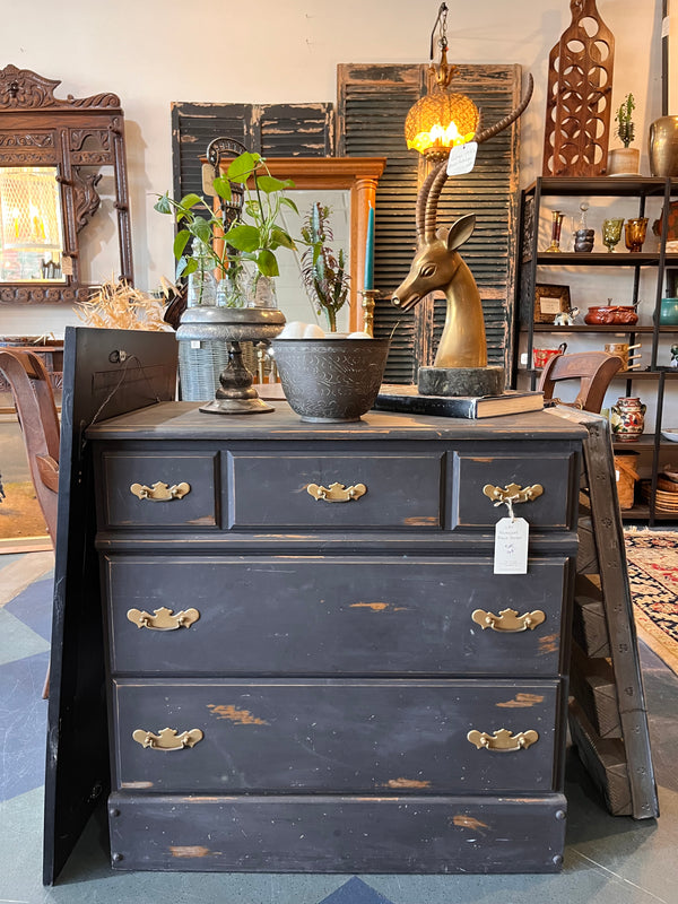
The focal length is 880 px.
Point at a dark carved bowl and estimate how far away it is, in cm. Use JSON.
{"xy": [331, 375], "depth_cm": 145.1}
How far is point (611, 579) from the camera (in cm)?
161.1
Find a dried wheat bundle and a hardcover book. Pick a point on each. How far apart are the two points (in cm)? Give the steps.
Dried wheat bundle: at (121, 309), depth: about 225.0 cm
Hardcover book: at (455, 402), depth: about 153.4 cm
Difference in the image plane: about 81.3 cm
Depth difference = 225.0 - 153.4 = 71.6 cm
Total distance = sqrt(difference in the image plane^2 + depth difference^2) = sqrt(81.3^2 + 71.6^2) = 108.3 cm
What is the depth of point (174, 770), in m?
1.53
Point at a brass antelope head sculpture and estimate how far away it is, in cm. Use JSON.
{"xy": [450, 267], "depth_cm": 163.3}
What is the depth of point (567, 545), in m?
1.47
